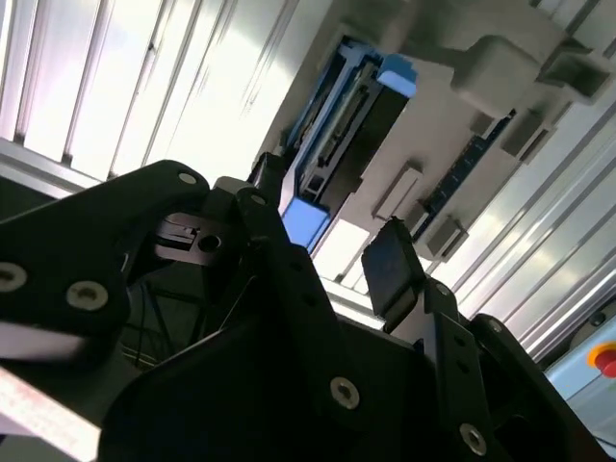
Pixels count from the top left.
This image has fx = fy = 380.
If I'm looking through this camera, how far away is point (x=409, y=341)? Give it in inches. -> 4.2 inches
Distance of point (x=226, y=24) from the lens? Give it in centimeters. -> 28.8 centimeters
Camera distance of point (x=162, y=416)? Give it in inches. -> 2.2 inches
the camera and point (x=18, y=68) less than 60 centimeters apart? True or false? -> true
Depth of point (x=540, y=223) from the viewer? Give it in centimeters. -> 37.7 centimeters
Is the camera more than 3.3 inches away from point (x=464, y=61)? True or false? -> true
